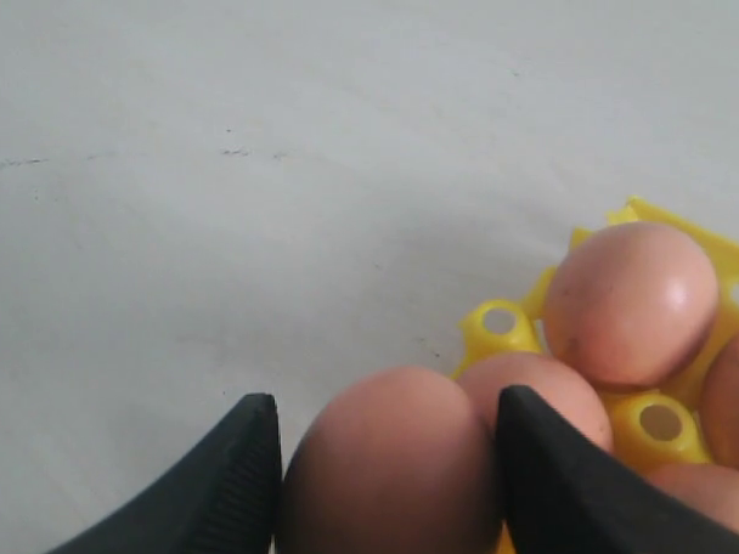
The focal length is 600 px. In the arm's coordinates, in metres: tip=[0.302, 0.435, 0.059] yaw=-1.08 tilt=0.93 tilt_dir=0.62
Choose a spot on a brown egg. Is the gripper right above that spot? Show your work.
Brown egg: pixel (388, 487)
Going straight down, the gripper lands at: (386, 435)
Offset right in the image ≈ 0.003 m
Offset up in the image ≈ -0.014 m
Image right, in the arm's axes = (cos(yaw), sin(yaw)) = (cos(-1.08), sin(-1.08)) = (0.471, -0.882)
Image up, in the arm's axes = (-sin(yaw), cos(yaw)) = (0.882, 0.471)
Move = offset right · image right + offset up · image up = 0.003 · (0.471, -0.882) + (-0.014) · (0.882, 0.471) = (-0.011, -0.009) m
Target = tip + move = (0.302, 0.435) + (-0.011, -0.009) = (0.291, 0.426) m
Distance to move = √((-0.011)² + (-0.009)²) = 0.014 m
Lined up (within 0.02 m)? 0.014 < 0.02, so yes
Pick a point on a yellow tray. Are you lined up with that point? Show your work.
Yellow tray: pixel (497, 327)
Going straight down, the gripper lands at: (386, 435)
Offset right in the image ≈ 0.028 m
Offset up in the image ≈ 0.043 m
Image right, in the arm's axes = (cos(yaw), sin(yaw)) = (cos(-1.08), sin(-1.08)) = (0.471, -0.882)
Image up, in the arm's axes = (-sin(yaw), cos(yaw)) = (0.882, 0.471)
Move = offset right · image right + offset up · image up = 0.028 · (0.471, -0.882) + 0.043 · (0.882, 0.471) = (0.051, -0.004) m
Target = tip + move = (0.302, 0.435) + (0.051, -0.004) = (0.353, 0.431) m
Distance to move = √(0.051² + (-0.004)²) = 0.051 m
Lined up (within 0.02 m)? 0.051 ≥ 0.02, so no
